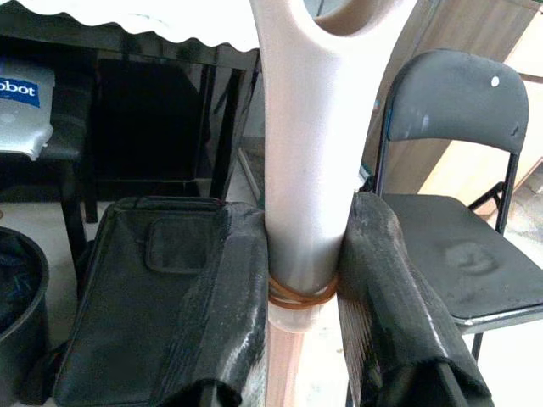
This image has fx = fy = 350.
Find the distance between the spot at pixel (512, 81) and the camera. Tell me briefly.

Looking through the camera, the spot at pixel (512, 81) is about 78.3 cm away.

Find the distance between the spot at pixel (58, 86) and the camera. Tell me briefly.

Looking through the camera, the spot at pixel (58, 86) is about 66.4 cm away.

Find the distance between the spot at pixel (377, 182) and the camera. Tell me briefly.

Looking through the camera, the spot at pixel (377, 182) is about 72.3 cm away.

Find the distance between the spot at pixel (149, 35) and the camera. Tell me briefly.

Looking through the camera, the spot at pixel (149, 35) is about 54.8 cm away.

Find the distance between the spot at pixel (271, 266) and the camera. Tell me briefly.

Looking through the camera, the spot at pixel (271, 266) is about 8.9 cm away.

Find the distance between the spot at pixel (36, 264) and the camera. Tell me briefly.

Looking through the camera, the spot at pixel (36, 264) is about 62.3 cm away.

